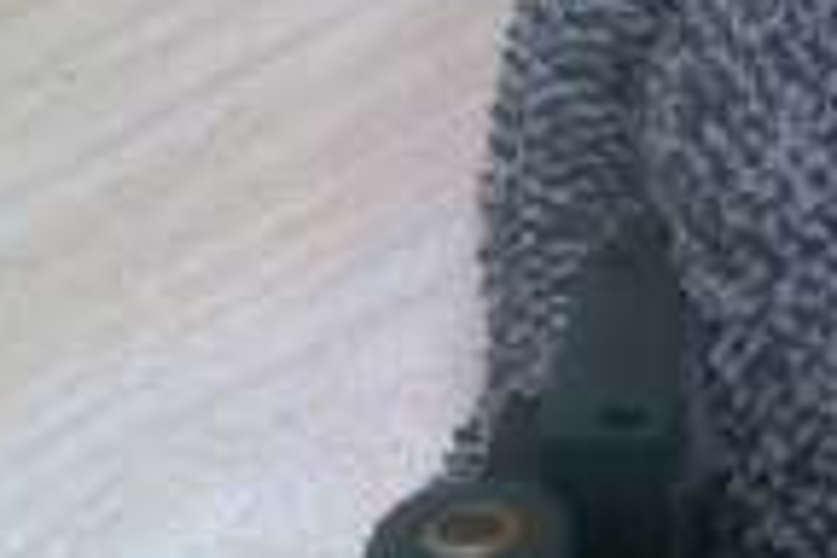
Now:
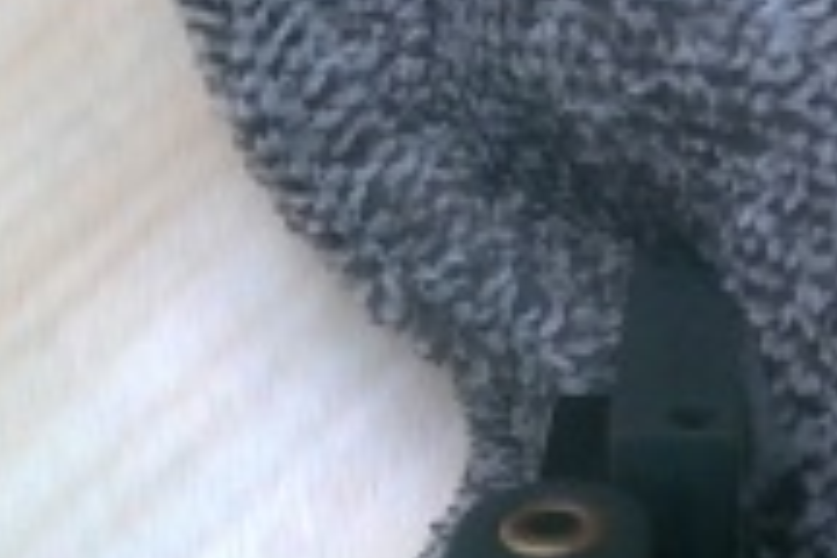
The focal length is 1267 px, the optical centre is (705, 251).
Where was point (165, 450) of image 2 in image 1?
out of view
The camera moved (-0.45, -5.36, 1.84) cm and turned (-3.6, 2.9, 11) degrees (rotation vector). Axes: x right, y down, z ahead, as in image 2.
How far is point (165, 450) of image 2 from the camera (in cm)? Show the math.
In image 1: out of view, so can't triangulate
Estimated depth ≈ 12.0 cm
